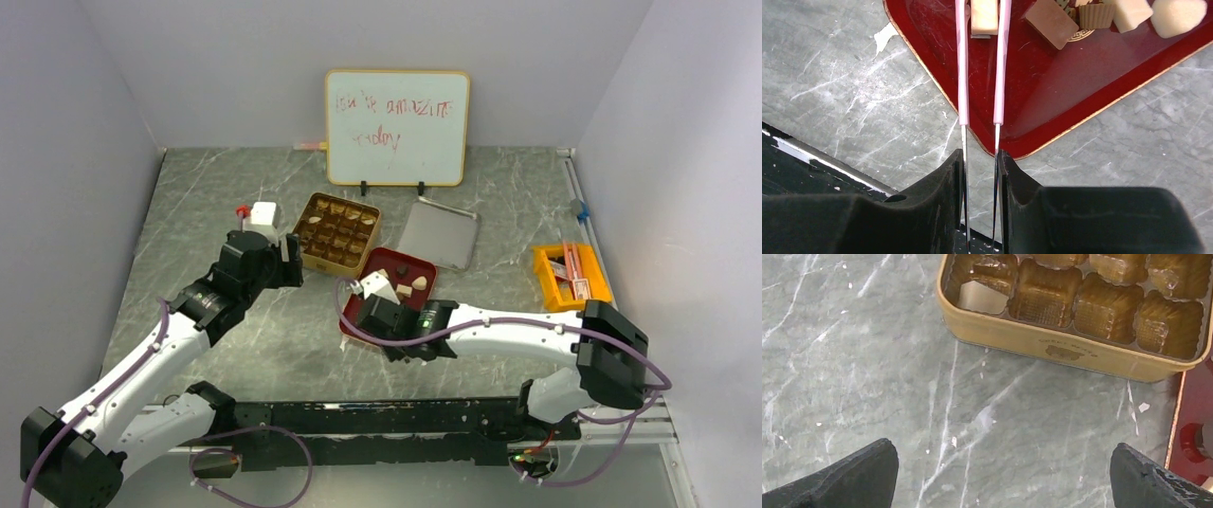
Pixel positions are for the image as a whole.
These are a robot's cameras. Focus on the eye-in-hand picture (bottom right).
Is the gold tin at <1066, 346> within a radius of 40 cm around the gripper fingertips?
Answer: yes
